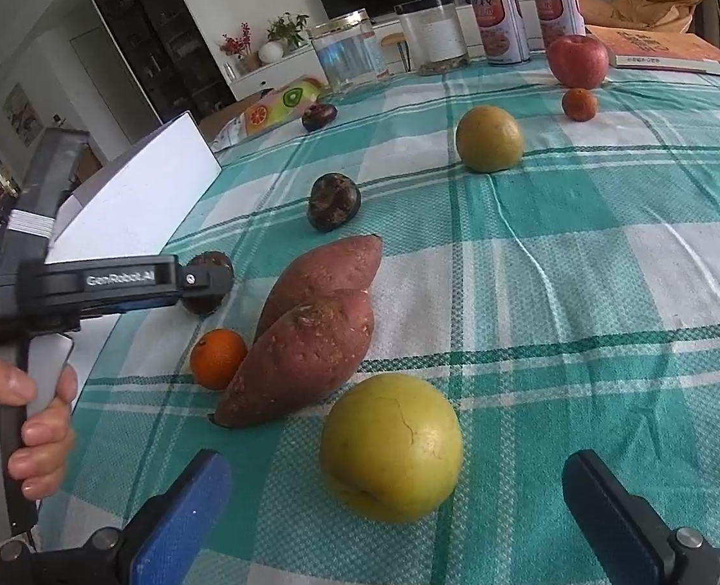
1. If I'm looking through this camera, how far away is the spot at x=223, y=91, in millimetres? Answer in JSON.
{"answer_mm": 2845}
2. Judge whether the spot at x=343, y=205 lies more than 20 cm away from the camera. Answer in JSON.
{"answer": true}
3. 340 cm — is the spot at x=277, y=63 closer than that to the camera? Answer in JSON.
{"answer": true}
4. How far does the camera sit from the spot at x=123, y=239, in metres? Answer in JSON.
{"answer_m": 0.338}
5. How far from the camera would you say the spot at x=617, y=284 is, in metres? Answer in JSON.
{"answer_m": 0.161}
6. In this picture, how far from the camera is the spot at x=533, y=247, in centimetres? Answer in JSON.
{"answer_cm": 20.0}
